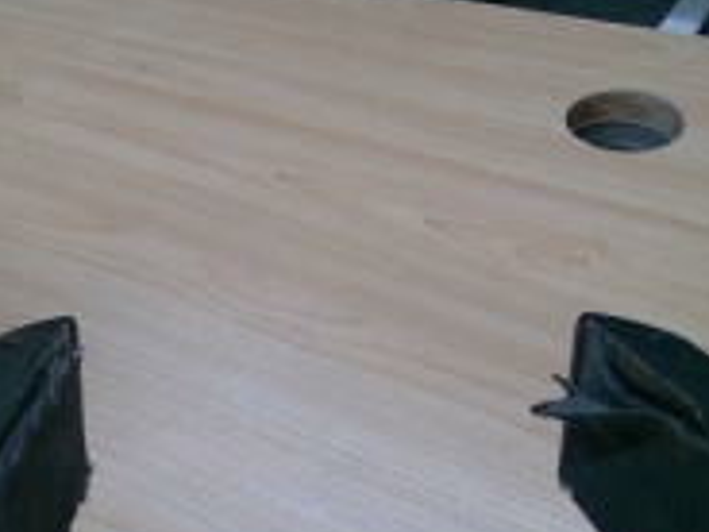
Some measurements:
What distance is the point at (194, 418) from the camera at?
A: 28.5 centimeters
B: 17.7 centimeters

A

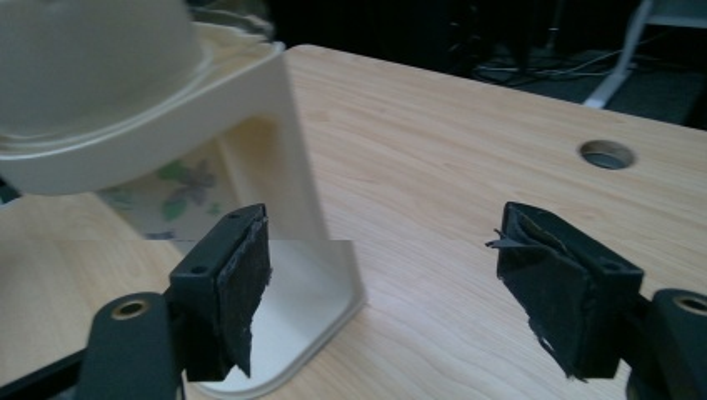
What distance is the stand @ (275, 150) from the camera at?
A: 12.8 centimeters
B: 8.8 centimeters
C: 6.1 centimeters
D: 18.6 centimeters

D

